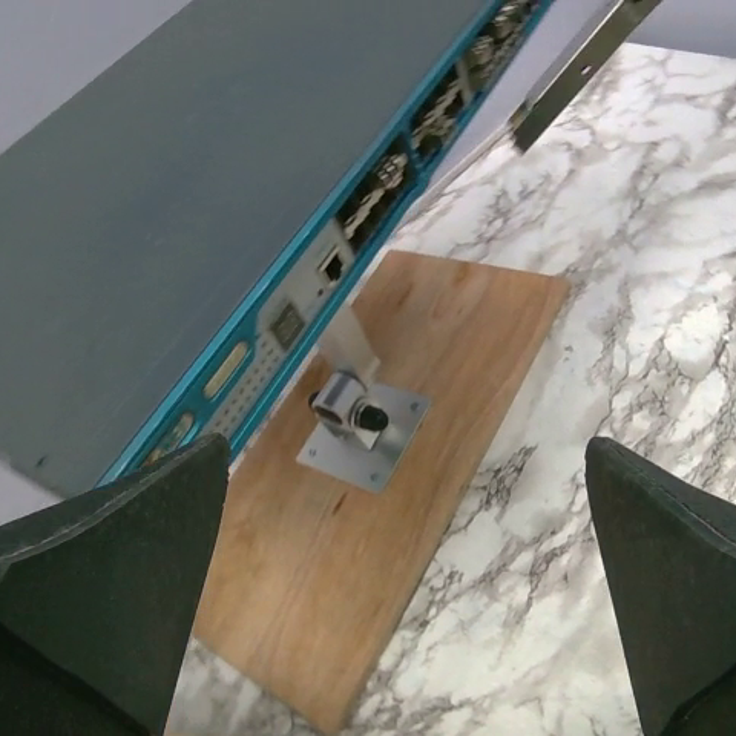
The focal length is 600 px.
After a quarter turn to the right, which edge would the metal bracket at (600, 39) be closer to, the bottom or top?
Bottom
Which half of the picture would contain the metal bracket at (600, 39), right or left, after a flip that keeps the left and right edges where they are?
Right
